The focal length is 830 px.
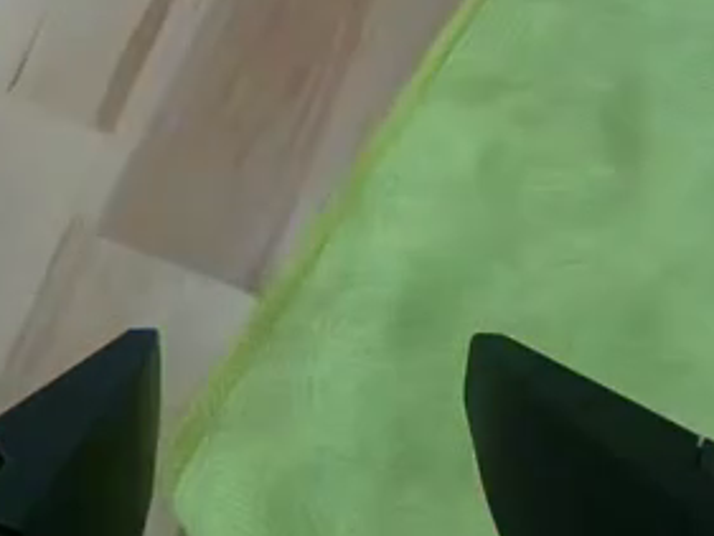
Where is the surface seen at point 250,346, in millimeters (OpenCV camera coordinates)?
(-23, 16, 173)

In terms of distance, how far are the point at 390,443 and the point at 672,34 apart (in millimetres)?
131

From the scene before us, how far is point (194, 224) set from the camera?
6.87 inches

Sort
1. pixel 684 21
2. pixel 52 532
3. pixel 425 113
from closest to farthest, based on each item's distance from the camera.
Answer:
pixel 52 532, pixel 425 113, pixel 684 21

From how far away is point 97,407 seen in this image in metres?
0.08

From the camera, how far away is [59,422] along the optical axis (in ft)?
0.24

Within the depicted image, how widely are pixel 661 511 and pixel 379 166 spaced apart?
130 millimetres

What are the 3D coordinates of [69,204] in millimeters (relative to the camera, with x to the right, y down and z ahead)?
(-61, -13, 167)

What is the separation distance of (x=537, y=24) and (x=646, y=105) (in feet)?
0.11

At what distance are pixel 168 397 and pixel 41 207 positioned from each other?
4.8 cm

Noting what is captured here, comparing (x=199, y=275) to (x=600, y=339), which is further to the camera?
(x=600, y=339)

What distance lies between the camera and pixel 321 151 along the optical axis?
0.612ft

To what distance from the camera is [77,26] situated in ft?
0.58

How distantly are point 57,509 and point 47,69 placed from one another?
0.436 feet

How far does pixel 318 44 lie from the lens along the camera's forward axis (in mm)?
192

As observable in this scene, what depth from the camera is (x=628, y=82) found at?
0.705 feet

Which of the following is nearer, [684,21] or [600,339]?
[600,339]

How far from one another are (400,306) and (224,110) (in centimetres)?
5.9

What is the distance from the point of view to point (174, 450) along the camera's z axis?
16.4cm

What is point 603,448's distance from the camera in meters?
0.08

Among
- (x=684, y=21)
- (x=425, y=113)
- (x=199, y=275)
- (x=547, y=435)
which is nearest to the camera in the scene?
(x=547, y=435)

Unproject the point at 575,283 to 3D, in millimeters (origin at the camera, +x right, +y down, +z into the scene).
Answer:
(50, 3, 198)

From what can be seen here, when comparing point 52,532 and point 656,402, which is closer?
point 52,532
